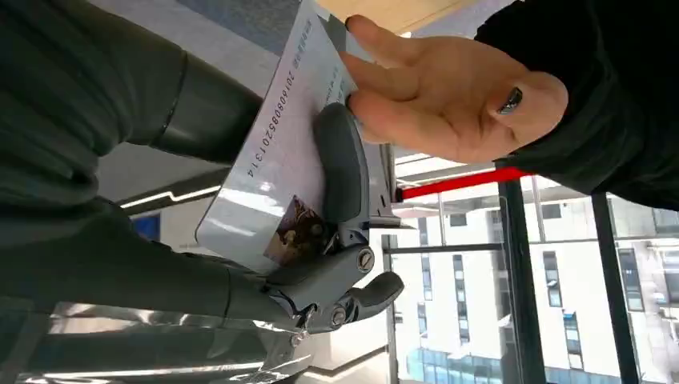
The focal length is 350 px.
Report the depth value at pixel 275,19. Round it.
about 6 ft
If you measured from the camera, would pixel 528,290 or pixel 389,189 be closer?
pixel 389,189
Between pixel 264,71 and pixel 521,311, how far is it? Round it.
about 9 ft
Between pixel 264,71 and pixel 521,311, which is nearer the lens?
pixel 264,71
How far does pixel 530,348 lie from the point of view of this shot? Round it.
about 10 ft
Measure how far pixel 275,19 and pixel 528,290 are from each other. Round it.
about 10 ft
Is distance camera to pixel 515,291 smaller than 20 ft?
yes
